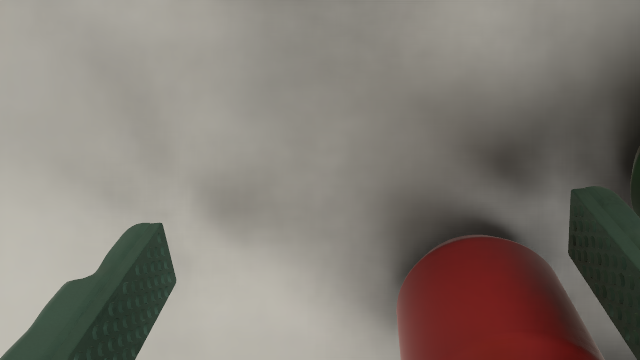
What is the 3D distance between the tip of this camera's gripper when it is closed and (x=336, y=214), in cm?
2.8

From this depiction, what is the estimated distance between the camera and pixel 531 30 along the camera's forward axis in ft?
0.537

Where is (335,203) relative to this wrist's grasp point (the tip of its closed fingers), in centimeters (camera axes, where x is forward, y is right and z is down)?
(2.6, -0.7, -0.8)

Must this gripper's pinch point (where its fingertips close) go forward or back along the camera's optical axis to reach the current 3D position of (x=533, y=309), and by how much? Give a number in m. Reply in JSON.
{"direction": "back", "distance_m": 0.020}

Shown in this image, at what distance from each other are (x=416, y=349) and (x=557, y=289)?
0.141ft

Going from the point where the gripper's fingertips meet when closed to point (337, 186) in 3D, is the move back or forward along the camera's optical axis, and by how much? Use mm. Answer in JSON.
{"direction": "forward", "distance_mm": 23}

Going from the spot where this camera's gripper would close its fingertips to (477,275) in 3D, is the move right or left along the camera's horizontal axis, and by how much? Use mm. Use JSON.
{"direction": "right", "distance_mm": 31}

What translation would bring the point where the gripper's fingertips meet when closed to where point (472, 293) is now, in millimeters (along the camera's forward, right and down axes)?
(-11, 28, 13)

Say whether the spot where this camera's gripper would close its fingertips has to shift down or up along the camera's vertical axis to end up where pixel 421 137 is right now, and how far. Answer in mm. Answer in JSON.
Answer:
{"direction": "up", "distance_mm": 29}

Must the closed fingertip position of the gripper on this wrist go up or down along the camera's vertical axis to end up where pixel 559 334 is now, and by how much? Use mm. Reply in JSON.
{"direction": "down", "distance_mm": 20}

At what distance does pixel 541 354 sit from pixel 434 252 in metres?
0.053

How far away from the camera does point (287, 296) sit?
0.666 ft

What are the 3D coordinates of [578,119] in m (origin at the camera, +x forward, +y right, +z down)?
(0.173, 0.076, -0.018)

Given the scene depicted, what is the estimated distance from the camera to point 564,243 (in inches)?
7.42

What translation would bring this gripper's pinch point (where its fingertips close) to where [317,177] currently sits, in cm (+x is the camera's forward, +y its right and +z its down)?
(2.2, -1.3, -1.7)

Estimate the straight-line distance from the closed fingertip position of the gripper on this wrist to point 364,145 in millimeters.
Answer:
32

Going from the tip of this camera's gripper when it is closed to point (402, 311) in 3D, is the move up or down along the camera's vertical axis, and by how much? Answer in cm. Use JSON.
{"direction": "down", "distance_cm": 2.3}

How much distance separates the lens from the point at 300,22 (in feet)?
0.548

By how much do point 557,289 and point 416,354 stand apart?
0.144 ft

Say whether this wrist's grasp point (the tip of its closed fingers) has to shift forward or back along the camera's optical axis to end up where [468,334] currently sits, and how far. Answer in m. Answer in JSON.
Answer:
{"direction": "back", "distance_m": 0.025}
